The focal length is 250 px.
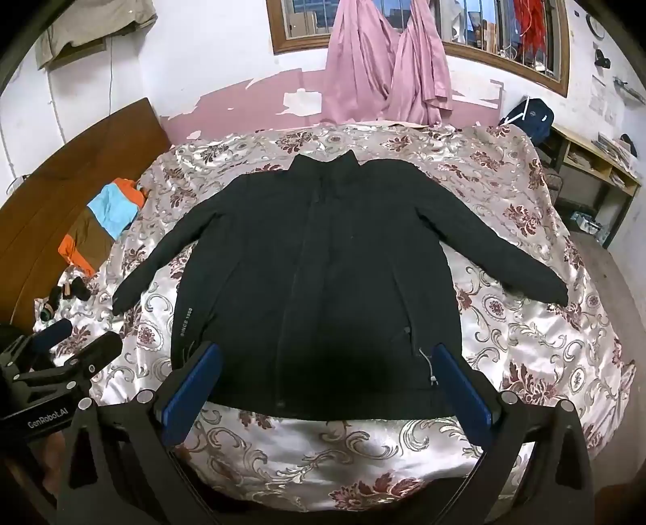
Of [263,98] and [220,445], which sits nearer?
[220,445]

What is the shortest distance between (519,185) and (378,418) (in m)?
0.971

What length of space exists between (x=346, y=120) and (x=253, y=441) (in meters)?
1.382

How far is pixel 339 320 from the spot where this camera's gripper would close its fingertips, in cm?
25.4

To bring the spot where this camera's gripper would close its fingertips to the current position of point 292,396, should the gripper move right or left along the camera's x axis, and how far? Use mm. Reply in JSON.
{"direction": "left", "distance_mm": 45}

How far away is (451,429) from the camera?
0.245 m

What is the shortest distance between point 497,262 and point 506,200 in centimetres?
42.3

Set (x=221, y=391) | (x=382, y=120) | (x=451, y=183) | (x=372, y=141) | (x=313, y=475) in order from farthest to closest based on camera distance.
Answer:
(x=382, y=120)
(x=372, y=141)
(x=451, y=183)
(x=221, y=391)
(x=313, y=475)

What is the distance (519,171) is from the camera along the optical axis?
73.2 centimetres

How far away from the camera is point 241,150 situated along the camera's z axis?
100.8 cm

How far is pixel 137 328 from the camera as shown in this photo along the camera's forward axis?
38.6 cm

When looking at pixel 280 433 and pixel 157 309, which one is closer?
pixel 280 433

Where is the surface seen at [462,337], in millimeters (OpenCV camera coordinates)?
(211, 98, 327)

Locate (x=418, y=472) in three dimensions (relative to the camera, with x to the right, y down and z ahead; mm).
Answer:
(119, 252, 219)

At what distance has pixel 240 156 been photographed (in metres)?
0.991

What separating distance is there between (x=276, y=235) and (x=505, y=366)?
0.497 m

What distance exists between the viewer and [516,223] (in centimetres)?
58.6

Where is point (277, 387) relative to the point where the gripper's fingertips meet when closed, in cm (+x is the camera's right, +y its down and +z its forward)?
(-6.9, 12.8, 19.3)

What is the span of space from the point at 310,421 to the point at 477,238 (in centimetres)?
47.1

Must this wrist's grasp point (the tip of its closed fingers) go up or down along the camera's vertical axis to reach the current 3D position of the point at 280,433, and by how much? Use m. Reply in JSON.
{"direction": "down", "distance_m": 0.179}

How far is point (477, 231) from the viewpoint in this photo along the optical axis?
46.8cm

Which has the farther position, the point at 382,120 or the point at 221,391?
the point at 382,120

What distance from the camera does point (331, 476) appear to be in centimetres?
24.0

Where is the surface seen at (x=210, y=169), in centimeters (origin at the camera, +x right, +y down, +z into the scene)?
(-52.7, -48.1, 99.2)

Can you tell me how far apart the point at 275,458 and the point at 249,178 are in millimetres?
611

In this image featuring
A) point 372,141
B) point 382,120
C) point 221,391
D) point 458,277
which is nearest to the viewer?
point 221,391

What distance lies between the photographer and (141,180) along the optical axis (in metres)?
0.989
